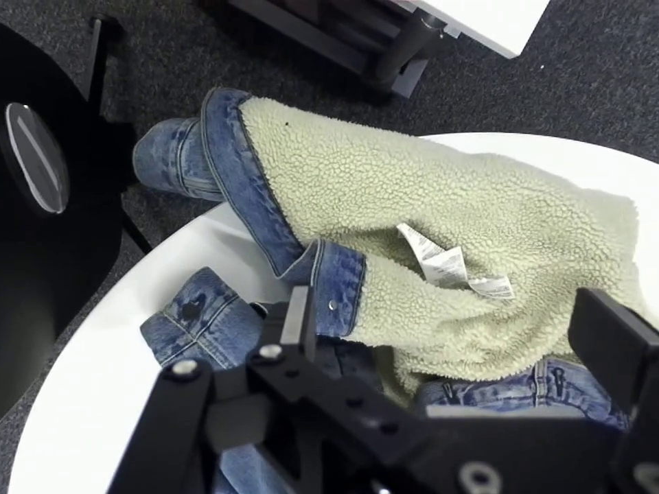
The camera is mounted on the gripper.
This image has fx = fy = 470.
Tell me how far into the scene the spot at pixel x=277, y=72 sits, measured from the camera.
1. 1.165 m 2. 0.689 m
1
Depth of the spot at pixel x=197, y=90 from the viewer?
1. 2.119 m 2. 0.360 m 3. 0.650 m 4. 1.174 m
4
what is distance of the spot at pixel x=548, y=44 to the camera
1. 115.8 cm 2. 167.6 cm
1
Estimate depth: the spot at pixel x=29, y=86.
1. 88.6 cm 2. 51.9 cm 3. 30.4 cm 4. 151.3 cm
2
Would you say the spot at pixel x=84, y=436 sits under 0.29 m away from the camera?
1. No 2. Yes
1
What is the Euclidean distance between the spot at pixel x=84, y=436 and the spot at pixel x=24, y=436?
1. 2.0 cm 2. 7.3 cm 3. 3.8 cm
2
